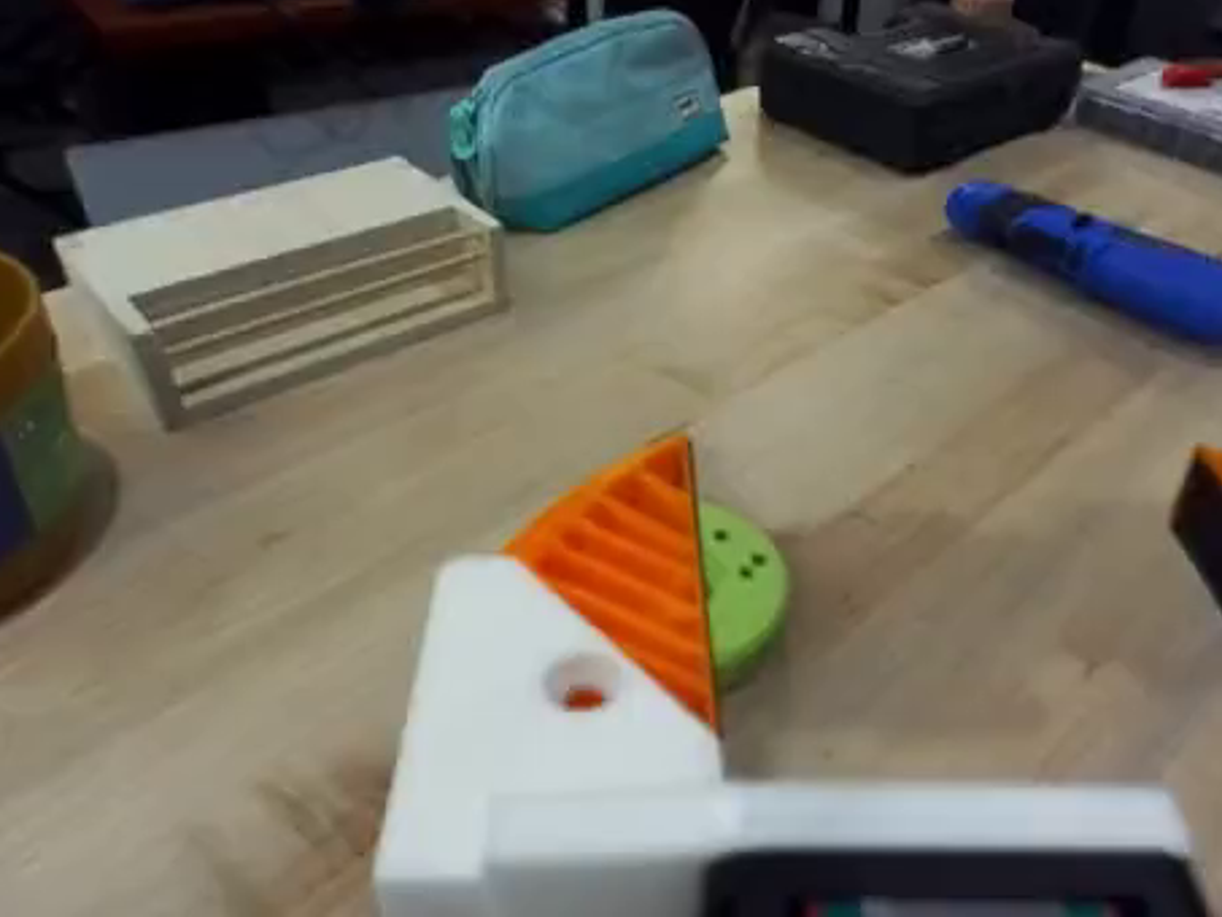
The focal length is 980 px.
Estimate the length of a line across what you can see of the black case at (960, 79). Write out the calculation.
Physical span ~ 26.2 cm
Edge pixels: (769, 117), (1081, 56)
Apparent span = sqrt((1081 - 769)**2 + (117 - 56)**2) = 318 px
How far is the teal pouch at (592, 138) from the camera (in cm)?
59.8
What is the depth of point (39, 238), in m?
2.164
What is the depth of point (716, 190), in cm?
69.1
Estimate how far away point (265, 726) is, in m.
0.329
